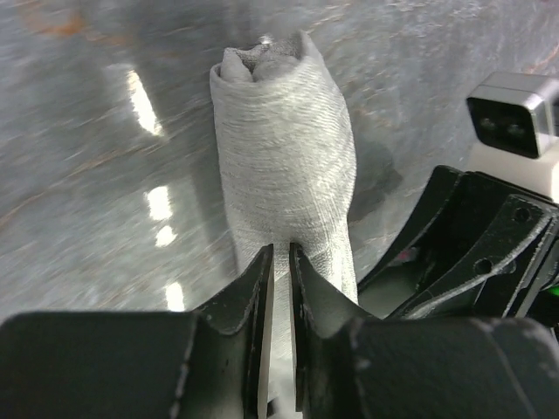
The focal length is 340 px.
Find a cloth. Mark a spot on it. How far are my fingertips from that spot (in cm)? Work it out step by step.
Where the fingertips would meet: pixel (280, 253), depth ≈ 14.9 cm
Cloth: pixel (286, 147), depth ≈ 13.8 cm
Ahead = object depth - fingertip depth = 13.8 - 14.9 = -1.1 cm
Right of the fingertips ≈ 0.2 cm
Down from the fingertips ≈ -4.4 cm
Straight-line distance = √(ahead² + right² + down²) = √((-1.1)² + 0.2² + (-4.4)²) = 4.5 cm
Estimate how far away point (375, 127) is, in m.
0.237
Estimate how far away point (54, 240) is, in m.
0.147
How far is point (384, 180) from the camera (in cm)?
27.0
